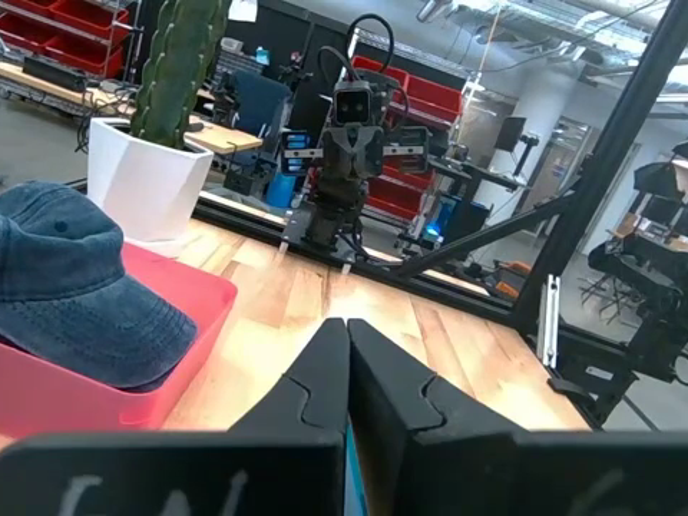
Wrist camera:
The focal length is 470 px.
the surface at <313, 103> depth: 182 inches
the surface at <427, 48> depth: 187 inches
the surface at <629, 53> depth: 180 inches
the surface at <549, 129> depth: 184 inches
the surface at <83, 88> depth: 77 inches
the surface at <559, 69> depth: 183 inches
